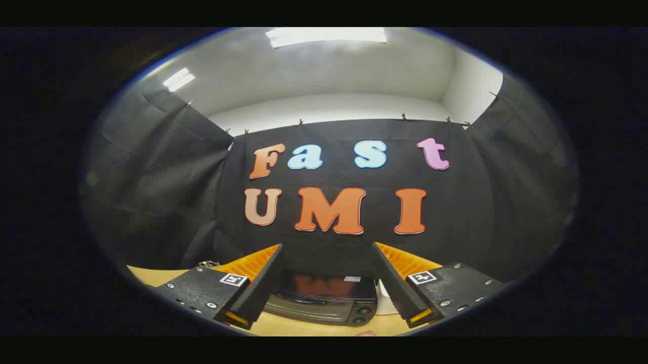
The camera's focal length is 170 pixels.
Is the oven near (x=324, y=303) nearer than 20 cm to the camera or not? No.
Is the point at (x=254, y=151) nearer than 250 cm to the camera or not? Yes.
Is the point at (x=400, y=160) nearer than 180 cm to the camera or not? Yes.
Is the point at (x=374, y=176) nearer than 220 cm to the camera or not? Yes.
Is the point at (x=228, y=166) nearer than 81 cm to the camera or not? No.
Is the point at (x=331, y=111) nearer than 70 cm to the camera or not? No.
